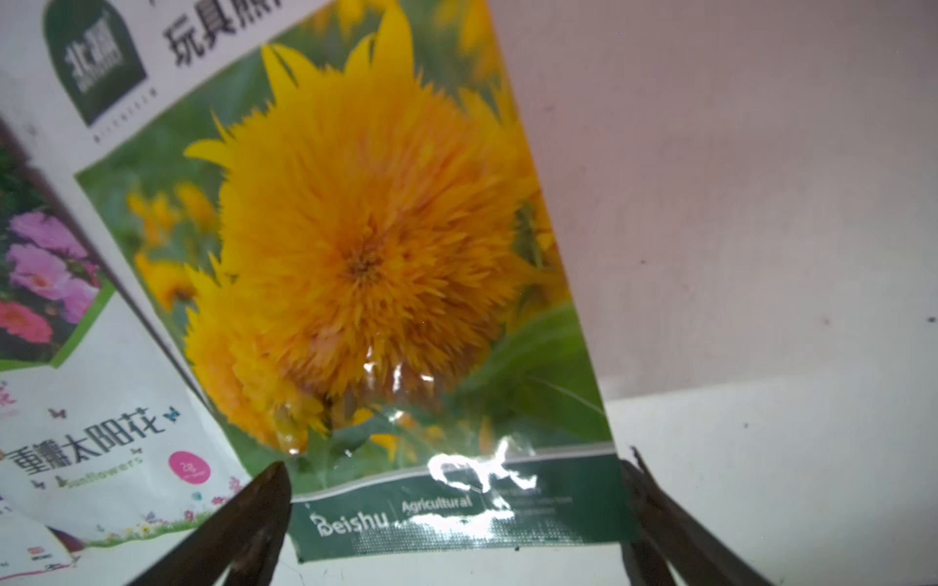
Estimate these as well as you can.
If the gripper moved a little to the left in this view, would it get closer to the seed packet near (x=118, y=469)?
yes
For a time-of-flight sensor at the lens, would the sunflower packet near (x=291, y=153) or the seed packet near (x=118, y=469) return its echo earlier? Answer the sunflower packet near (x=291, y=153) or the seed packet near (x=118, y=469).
the sunflower packet
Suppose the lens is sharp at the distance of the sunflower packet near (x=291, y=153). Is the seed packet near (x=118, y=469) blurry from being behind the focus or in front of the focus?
behind the focus
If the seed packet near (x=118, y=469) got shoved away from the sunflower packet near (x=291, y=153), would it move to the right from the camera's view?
no
